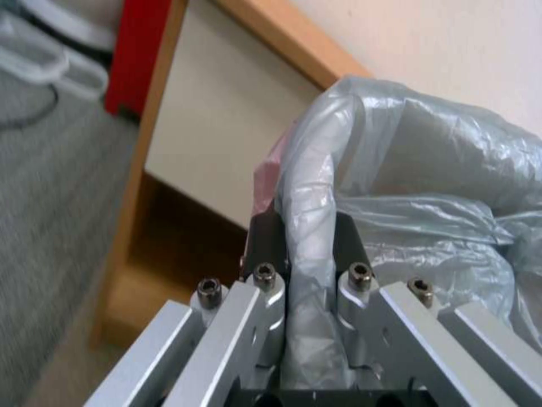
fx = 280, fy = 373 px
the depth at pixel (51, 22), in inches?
I'd estimate 29.4 in.
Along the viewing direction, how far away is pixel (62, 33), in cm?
I'd estimate 76.9 cm.
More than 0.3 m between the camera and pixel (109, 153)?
Yes.
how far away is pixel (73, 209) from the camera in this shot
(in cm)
It's roughly 53.9 cm from the lens.
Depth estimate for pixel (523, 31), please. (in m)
That's 0.564 m.
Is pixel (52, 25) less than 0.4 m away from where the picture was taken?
No.
